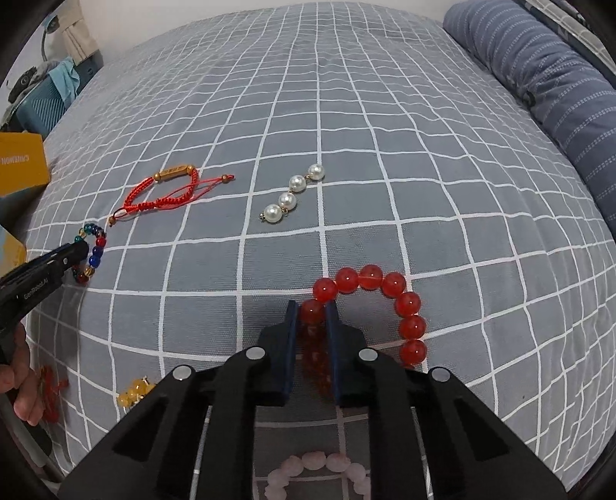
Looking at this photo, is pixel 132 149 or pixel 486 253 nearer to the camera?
pixel 486 253

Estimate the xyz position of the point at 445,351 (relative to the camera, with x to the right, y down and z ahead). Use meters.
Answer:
(0.073, 0.056, 0.109)

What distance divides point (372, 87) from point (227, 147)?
211 mm

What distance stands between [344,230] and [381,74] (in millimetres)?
311

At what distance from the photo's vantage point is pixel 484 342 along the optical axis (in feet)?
0.36

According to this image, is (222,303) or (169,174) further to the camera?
(169,174)

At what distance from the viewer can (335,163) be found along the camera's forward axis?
0.563 feet

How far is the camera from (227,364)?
6.8cm

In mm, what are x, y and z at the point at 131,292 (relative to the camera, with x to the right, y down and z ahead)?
(-122, 28, 122)

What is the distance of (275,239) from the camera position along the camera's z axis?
0.462ft

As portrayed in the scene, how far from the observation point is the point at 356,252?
13.5cm

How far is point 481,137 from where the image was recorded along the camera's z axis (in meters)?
0.20

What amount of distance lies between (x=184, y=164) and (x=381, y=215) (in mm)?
173

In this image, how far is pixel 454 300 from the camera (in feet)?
0.40

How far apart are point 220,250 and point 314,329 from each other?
2.86 inches

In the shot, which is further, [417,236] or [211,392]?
[417,236]

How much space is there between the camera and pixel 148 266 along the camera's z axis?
0.13 m
